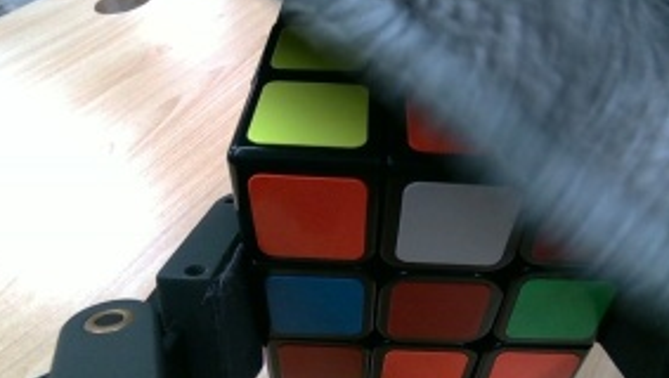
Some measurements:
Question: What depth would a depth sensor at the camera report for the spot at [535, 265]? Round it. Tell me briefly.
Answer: It's 8 cm away.

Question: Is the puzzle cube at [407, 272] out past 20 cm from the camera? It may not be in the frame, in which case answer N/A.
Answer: Nope

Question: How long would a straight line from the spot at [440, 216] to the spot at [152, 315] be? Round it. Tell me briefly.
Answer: Roughly 4 cm in a straight line.

